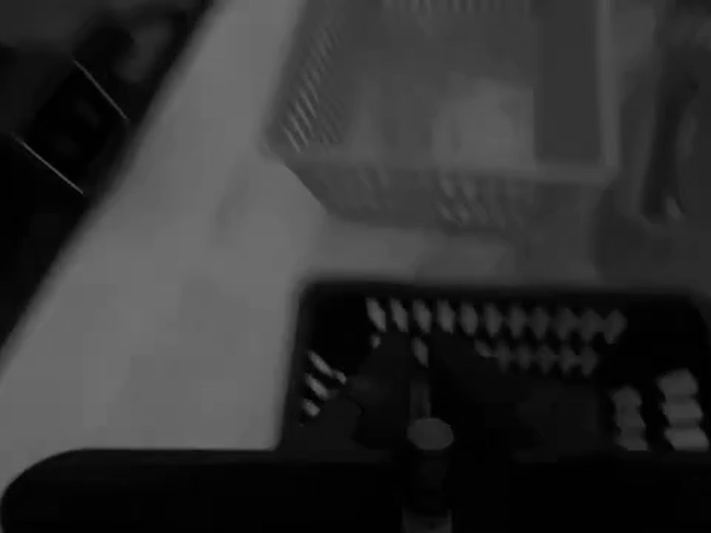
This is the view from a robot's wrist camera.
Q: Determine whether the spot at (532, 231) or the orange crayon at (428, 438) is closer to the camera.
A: the orange crayon at (428, 438)
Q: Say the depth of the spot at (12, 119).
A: 7.0in
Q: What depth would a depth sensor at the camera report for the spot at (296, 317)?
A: 5.2in
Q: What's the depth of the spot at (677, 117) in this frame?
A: 8.0in
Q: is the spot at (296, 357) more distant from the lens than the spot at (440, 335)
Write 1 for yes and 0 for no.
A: 1
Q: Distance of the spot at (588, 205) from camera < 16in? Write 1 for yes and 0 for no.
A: 1
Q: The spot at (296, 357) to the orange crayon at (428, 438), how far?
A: 2.3in
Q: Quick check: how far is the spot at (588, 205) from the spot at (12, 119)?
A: 8.7in
